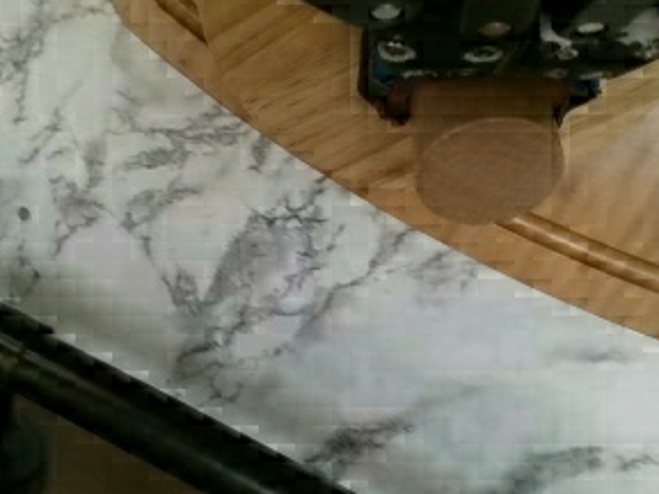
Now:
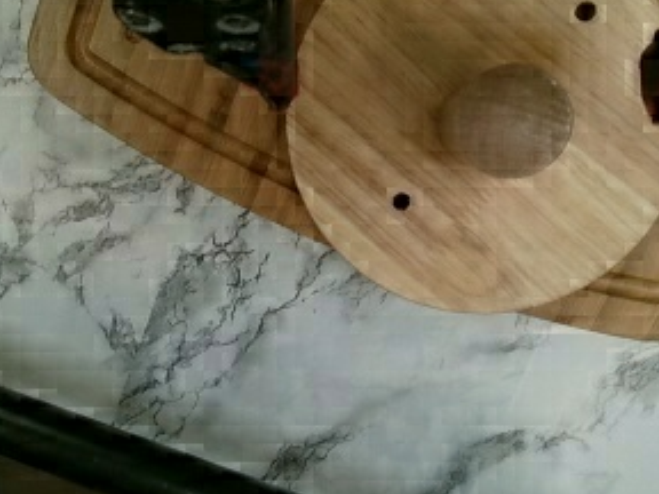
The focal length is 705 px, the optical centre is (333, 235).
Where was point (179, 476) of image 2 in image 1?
[229, 459]
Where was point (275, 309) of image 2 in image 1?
[345, 285]
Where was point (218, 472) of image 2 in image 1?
[272, 455]
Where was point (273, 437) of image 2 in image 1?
[330, 417]
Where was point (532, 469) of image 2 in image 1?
[606, 490]
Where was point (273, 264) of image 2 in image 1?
[347, 236]
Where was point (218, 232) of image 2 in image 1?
[292, 195]
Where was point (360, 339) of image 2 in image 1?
[433, 327]
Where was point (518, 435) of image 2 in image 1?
[595, 452]
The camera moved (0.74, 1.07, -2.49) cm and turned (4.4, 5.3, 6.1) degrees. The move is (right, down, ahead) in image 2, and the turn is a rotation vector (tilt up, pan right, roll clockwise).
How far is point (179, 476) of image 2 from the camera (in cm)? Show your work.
Match in image 1: (229, 459)
Lens distortion: small
Without the rotation = (229, 459) rotated by (-4.4, -5.3, -6.1) degrees = (186, 538)
Parallax in y = 538 - 476 = 62 px
Pixels from centre = 538 - 235 = 303 px
Depth = (focal length * move down - pixels from centre * move ahead) / parallax = (705 * 1.07 - 303 * (-2.49)) / 62 = (754.35 - (-754.47)) / 62 = 1508.82 / 62 = 24.3 cm
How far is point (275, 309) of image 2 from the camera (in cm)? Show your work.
Match in image 1: (345, 285)
Lens distortion: small
Without the rotation = (345, 285) rotated by (-4.4, -5.3, -6.1) degrees = (288, 342)
Parallax in y = 342 - 309 = 33 px
Pixels from centre = 342 - 235 = 107 px
Depth = (focal length * move down - pixels from centre * move ahead) / parallax = (705 * 1.07 - 107 * (-2.49)) / 33 = (754.35 - (-266.43)) / 33 = 1020.78 / 33 = 30.9 cm
